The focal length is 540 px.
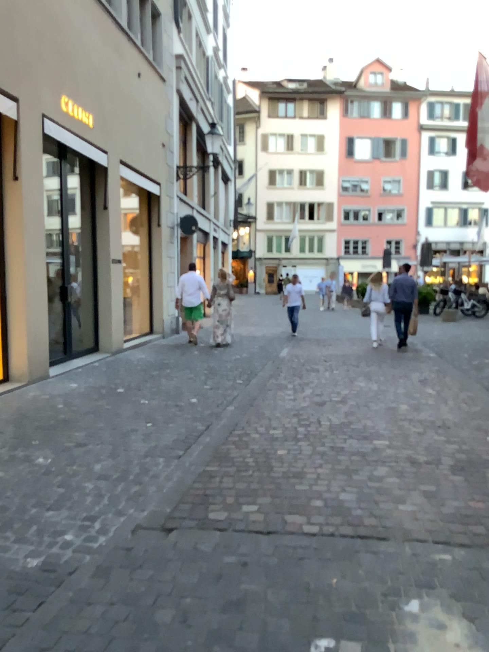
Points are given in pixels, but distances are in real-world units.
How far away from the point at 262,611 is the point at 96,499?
1.53 metres

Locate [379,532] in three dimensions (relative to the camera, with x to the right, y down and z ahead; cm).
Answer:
(72, 112, 283)

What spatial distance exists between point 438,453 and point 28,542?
2895mm

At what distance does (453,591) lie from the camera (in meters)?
2.27

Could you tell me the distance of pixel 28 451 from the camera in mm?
4121

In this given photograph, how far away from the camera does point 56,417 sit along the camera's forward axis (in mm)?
4934

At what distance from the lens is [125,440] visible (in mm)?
4461

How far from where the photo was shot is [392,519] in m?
2.98

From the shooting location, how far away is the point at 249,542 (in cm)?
273

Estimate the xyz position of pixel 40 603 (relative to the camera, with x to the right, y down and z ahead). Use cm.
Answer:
(-84, 118, 223)

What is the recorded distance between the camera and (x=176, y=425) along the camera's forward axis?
192 inches

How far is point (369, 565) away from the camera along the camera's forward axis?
97.6 inches

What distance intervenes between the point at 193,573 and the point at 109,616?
0.43m

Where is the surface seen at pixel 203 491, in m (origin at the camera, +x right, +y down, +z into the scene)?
(-0.25, 1.10, 3.43)

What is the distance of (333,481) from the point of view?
355cm
